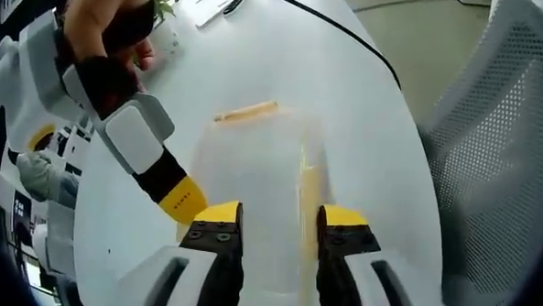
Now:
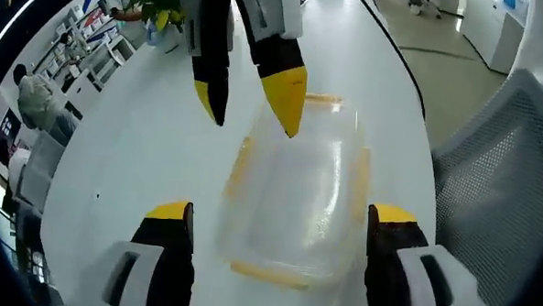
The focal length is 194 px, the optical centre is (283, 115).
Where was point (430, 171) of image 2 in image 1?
[421, 151]
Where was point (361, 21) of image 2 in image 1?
out of view
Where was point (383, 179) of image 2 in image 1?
[362, 178]
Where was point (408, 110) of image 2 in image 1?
[379, 83]
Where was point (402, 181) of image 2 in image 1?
[386, 175]
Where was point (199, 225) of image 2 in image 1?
hidden
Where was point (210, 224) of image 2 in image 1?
hidden
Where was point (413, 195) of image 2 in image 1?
[403, 189]
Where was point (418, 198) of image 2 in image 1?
[410, 190]
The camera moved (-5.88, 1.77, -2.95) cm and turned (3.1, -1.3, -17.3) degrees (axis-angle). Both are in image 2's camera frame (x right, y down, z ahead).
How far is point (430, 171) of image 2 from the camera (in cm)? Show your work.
Match in image 1: (421, 151)
Lens distortion: too large to triangulate
Depth ≈ 18.2 cm
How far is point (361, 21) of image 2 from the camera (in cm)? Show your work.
Match in image 1: out of view, so can't triangulate
Depth ≈ 44.5 cm
